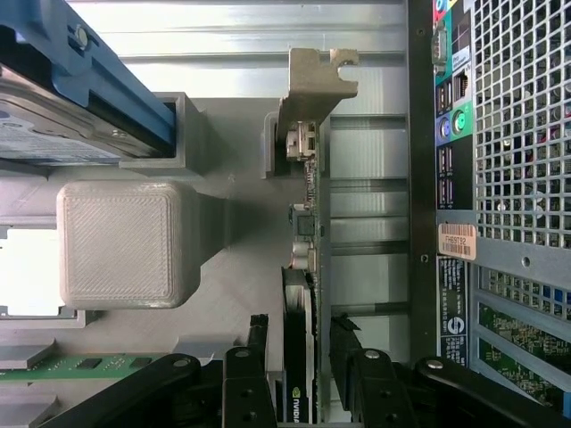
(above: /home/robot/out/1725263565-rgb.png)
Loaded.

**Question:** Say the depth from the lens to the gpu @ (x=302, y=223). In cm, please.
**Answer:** From the lens, the gpu @ (x=302, y=223) is about 14.6 centimetres away.

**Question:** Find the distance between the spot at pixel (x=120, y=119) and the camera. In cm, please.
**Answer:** The camera depth at the spot at pixel (x=120, y=119) is 12.1 centimetres.

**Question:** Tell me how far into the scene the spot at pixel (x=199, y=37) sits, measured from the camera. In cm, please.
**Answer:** Along the camera's viewing axis, the spot at pixel (x=199, y=37) is 21.9 centimetres out.

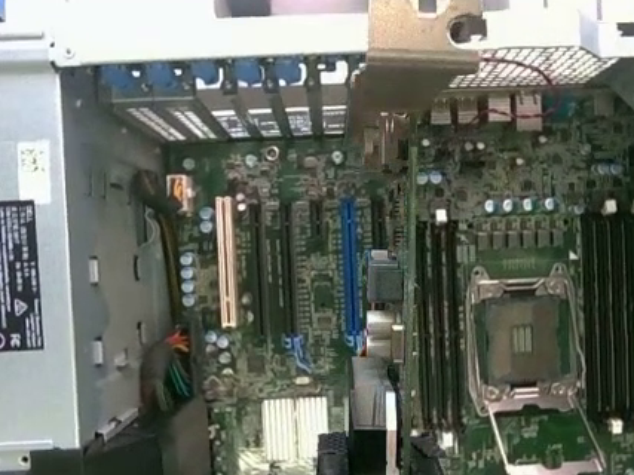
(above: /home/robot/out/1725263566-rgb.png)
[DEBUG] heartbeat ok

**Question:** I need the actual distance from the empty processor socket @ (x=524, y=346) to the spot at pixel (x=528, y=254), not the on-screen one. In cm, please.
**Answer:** The segment joining the empty processor socket @ (x=524, y=346) and the spot at pixel (x=528, y=254) has a length of 6.3 centimetres.

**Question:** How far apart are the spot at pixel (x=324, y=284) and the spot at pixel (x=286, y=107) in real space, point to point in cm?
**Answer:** The Euclidean distance from the spot at pixel (x=324, y=284) to the spot at pixel (x=286, y=107) measures 12.7 centimetres.

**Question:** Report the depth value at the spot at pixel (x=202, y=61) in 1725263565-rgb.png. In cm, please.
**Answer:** Measured from the camera, the spot at pixel (x=202, y=61) in 1725263565-rgb.png is 21.9 centimetres away.

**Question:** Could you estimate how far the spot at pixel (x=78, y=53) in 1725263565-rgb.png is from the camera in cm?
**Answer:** Along the camera's viewing axis, the spot at pixel (x=78, y=53) in 1725263565-rgb.png is 9.0 centimetres out.

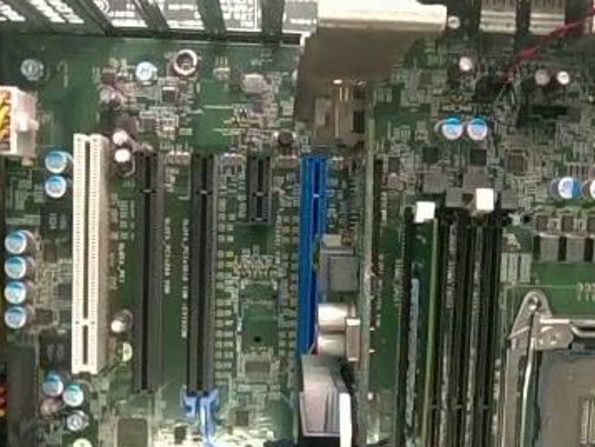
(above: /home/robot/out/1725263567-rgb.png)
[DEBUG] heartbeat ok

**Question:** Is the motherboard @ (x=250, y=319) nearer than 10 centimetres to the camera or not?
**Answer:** No.

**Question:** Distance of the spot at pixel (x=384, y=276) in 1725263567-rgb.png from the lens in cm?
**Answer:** The spot at pixel (x=384, y=276) in 1725263567-rgb.png sits 25.1 centimetres from the camera.

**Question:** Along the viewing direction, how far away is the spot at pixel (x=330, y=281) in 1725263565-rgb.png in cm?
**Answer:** The camera sees the spot at pixel (x=330, y=281) in 1725263565-rgb.png at a depth of 22.3 centimetres.

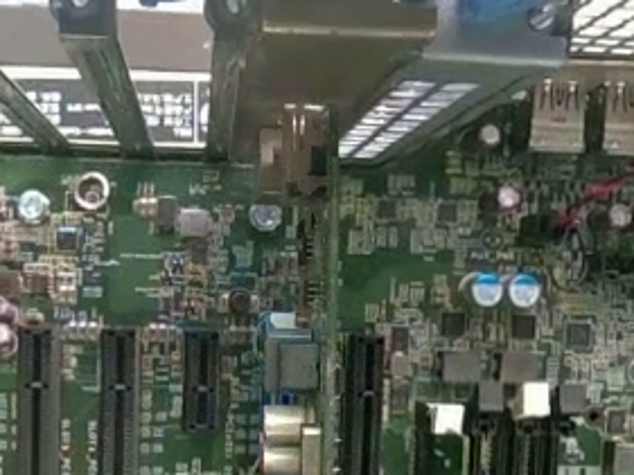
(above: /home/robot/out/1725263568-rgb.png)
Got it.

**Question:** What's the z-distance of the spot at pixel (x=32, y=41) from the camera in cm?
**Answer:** The camera is separated from the spot at pixel (x=32, y=41) by 12.7 centimetres.

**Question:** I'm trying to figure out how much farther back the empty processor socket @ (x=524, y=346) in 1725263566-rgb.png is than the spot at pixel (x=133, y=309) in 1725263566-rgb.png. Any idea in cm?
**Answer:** Measured from the camera, the empty processor socket @ (x=524, y=346) in 1725263566-rgb.png sits behind the spot at pixel (x=133, y=309) in 1725263566-rgb.png by 5.8 centimetres.

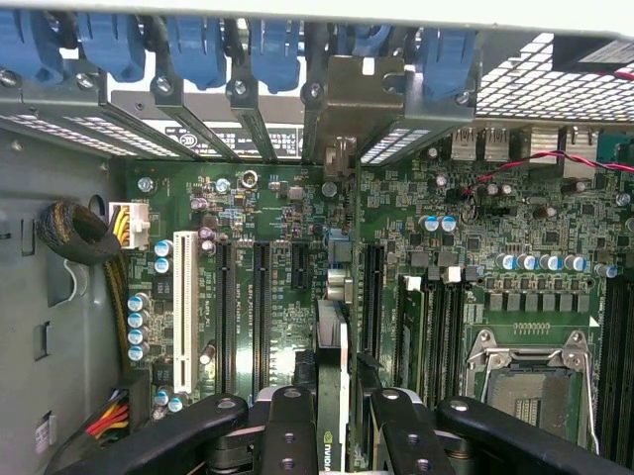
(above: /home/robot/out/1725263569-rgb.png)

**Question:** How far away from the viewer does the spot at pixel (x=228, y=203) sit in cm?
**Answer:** In this image, the depth of the spot at pixel (x=228, y=203) is roughly 21.4 centimetres.

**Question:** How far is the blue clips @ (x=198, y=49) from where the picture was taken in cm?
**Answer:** The blue clips @ (x=198, y=49) appear at a camera distance of 9.0 centimetres.

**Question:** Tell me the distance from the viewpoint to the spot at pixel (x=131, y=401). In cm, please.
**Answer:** The estimated depth of the spot at pixel (x=131, y=401) from the camera is 19.7 centimetres.

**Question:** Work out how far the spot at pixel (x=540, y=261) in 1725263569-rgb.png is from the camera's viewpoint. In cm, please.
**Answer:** The spot at pixel (x=540, y=261) in 1725263569-rgb.png lies at roughly 22.3 centimetres from the camera.

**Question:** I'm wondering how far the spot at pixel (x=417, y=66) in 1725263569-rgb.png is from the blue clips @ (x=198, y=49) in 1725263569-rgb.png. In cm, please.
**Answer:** The direct distance between the blue clips @ (x=198, y=49) in 1725263569-rgb.png and the spot at pixel (x=417, y=66) in 1725263569-rgb.png works out to 5.5 centimetres.

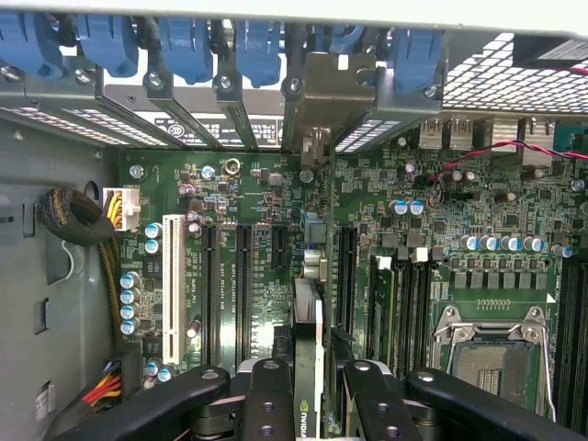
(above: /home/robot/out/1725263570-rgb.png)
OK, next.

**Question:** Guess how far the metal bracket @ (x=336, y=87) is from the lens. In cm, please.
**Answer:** Relative to the camera, the metal bracket @ (x=336, y=87) sits at a depth of 10.6 centimetres.

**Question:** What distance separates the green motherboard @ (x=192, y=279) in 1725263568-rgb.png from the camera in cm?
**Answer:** The green motherboard @ (x=192, y=279) in 1725263568-rgb.png is at a depth of 22.5 centimetres.

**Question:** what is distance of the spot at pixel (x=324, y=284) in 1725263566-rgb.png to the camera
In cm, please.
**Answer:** From where the picture was taken, the spot at pixel (x=324, y=284) in 1725263566-rgb.png is about 39.6 centimetres away.

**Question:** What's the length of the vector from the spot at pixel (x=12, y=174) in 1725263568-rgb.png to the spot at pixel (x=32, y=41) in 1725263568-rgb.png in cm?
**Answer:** The real-world distance between the spot at pixel (x=12, y=174) in 1725263568-rgb.png and the spot at pixel (x=32, y=41) in 1725263568-rgb.png is approximately 10.1 centimetres.

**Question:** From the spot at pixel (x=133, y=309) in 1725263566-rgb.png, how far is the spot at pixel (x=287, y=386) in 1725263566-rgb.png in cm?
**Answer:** The straight-line distance between the spot at pixel (x=133, y=309) in 1725263566-rgb.png and the spot at pixel (x=287, y=386) in 1725263566-rgb.png is 12.0 centimetres.

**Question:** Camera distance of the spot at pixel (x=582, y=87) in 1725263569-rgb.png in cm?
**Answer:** The spot at pixel (x=582, y=87) in 1725263569-rgb.png sits 13.6 centimetres from the camera.

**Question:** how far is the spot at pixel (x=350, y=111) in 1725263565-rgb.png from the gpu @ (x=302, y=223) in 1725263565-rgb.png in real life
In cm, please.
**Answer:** The direct distance between the gpu @ (x=302, y=223) in 1725263565-rgb.png and the spot at pixel (x=350, y=111) in 1725263565-rgb.png works out to 10.8 centimetres.

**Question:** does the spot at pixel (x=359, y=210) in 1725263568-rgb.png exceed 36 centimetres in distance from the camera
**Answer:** No.

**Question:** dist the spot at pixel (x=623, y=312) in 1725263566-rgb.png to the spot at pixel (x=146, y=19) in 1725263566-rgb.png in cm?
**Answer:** The estimated distance from the spot at pixel (x=146, y=19) in 1725263566-rgb.png to the spot at pixel (x=623, y=312) in 1725263566-rgb.png is 34.3 centimetres.

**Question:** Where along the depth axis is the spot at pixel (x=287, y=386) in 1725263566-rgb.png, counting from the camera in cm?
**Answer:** The depth of the spot at pixel (x=287, y=386) in 1725263566-rgb.png is 39.3 centimetres.

